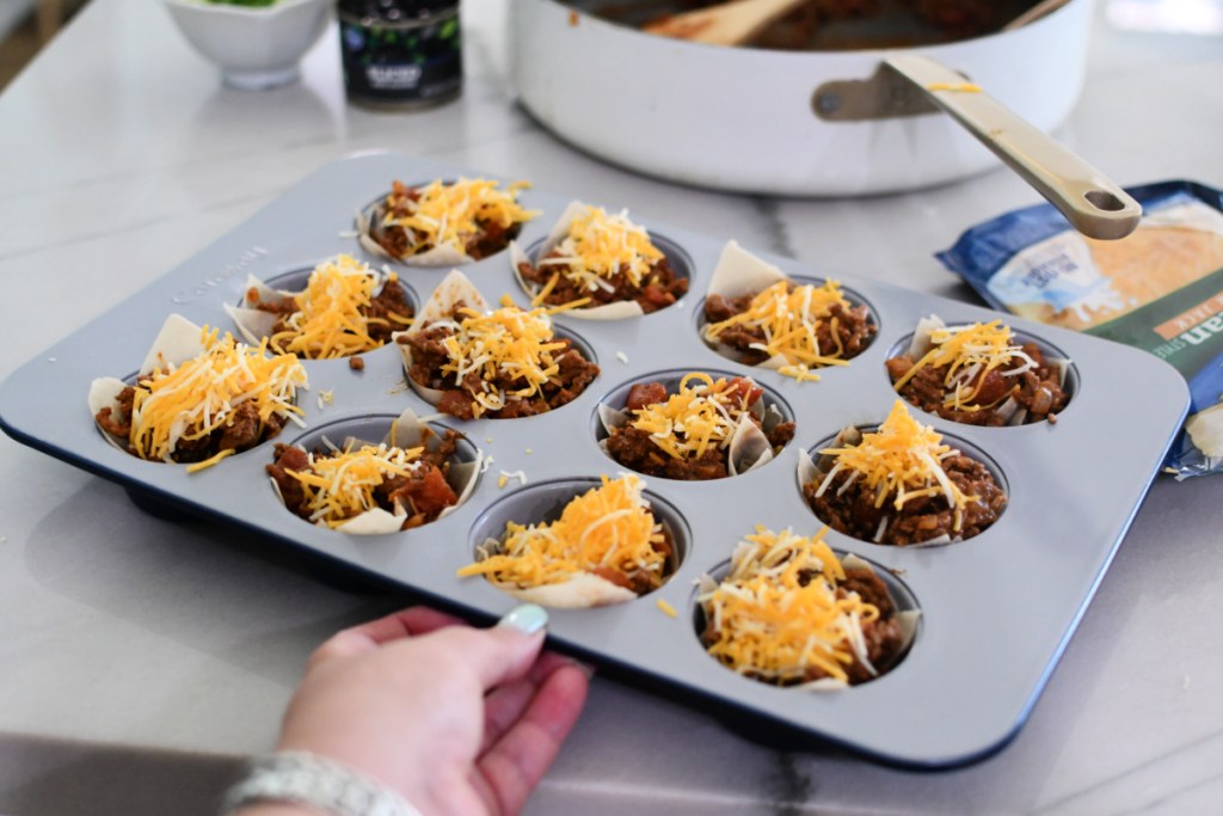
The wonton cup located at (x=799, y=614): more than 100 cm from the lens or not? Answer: No.
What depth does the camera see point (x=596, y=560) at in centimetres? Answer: 65.3
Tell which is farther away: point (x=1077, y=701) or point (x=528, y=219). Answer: point (x=528, y=219)
